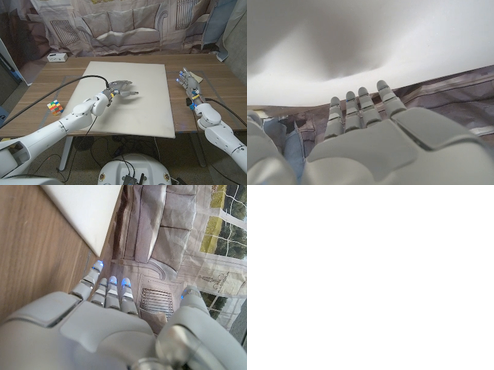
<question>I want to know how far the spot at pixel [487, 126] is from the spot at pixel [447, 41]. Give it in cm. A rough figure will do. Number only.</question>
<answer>40</answer>
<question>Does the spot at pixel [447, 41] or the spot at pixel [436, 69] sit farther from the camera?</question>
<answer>spot at pixel [436, 69]</answer>
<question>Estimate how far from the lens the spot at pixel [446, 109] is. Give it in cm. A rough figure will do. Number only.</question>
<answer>53</answer>
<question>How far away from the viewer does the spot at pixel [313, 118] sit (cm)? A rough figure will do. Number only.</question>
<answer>72</answer>
